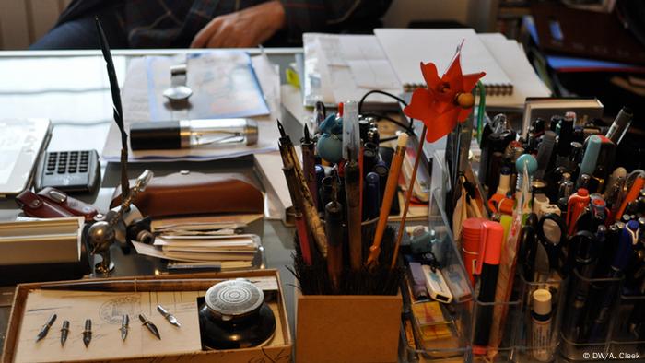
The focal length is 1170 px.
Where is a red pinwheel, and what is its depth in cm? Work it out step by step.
Position in the image: (438, 115)
Edges: (390, 266), (460, 45)
Size in the image = sqrt((460 - 390)^2 + (266 - 45)^2) = 232 px
Physical size ≈ 20.7 cm
Depth = focal length * physical size / size in the image = 1170 * 20.7 / 232 = 104.4 cm
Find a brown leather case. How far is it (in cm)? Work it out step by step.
Position in the image: (196, 195)
Edges: (113, 197), (261, 193)
Size in the image = sqrt((261 - 113)^2 + (197 - 193)^2) = 148 px
Physical size ≈ 15.9 cm
Depth = focal length * physical size / size in the image = 1170 * 15.9 / 148 = 125.7 cm
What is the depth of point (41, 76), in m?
1.642
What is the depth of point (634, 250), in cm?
104.8
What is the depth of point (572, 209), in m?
1.070
